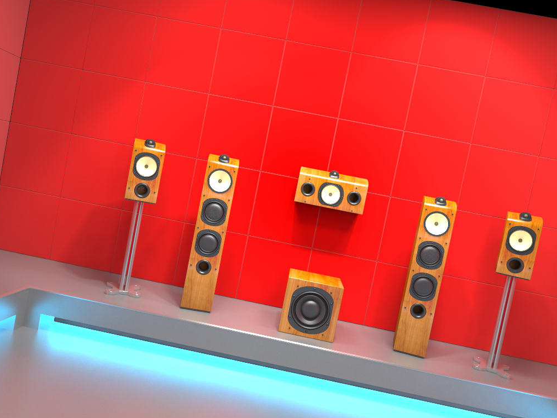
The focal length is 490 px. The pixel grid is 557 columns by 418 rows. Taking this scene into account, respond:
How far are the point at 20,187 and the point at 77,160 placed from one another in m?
0.50

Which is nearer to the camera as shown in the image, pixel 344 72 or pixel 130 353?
pixel 130 353

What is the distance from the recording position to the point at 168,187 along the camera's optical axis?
3772 millimetres

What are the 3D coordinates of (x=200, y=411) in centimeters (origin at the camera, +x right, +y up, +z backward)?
(-39, -100, -242)

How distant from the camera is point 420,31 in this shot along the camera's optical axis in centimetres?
363

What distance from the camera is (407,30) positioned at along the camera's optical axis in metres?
3.63

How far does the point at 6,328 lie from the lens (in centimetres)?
295

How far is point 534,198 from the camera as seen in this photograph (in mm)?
3629

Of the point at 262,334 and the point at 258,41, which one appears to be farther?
the point at 258,41

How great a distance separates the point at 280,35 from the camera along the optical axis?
3683 millimetres

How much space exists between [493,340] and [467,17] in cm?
230

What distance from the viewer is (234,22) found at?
370 centimetres

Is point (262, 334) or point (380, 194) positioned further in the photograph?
point (380, 194)

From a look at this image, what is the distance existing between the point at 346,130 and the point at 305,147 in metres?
0.33

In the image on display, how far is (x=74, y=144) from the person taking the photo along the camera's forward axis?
3798 millimetres

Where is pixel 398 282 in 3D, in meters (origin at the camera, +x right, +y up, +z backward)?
(0.90, -0.55, -3.71)

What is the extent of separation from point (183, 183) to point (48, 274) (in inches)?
45.0

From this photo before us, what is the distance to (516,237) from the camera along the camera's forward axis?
10.3 ft

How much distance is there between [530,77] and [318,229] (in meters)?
1.91

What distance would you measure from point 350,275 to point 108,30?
2.63 meters

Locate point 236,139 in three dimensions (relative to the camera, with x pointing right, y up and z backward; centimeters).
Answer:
(-32, 53, -373)
